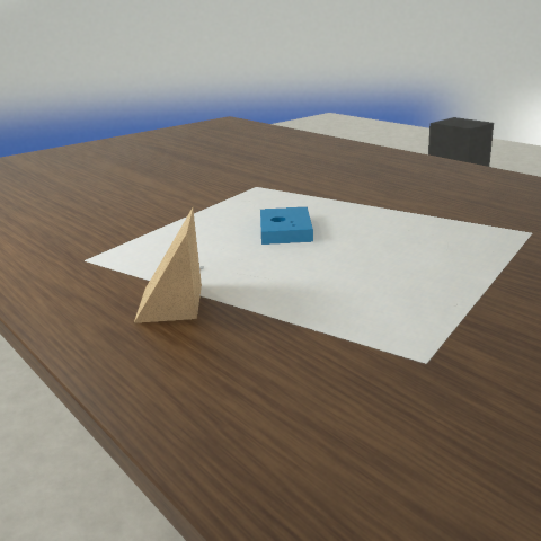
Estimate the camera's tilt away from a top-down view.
66°
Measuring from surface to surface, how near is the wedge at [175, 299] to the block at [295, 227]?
14.8 centimeters
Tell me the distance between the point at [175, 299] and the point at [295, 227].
27.2 centimeters
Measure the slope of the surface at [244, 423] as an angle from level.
0°
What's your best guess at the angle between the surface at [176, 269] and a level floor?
90°
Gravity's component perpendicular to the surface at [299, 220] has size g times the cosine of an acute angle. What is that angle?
0°
